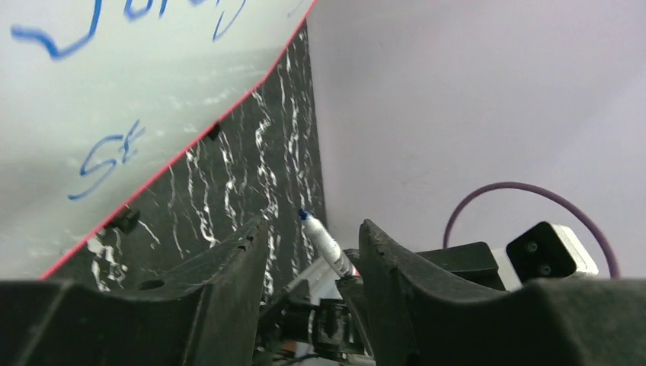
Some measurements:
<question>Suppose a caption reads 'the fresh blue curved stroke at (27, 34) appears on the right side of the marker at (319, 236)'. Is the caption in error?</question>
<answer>yes</answer>
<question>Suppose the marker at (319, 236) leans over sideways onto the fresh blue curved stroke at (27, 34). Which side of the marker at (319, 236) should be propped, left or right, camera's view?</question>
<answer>left</answer>
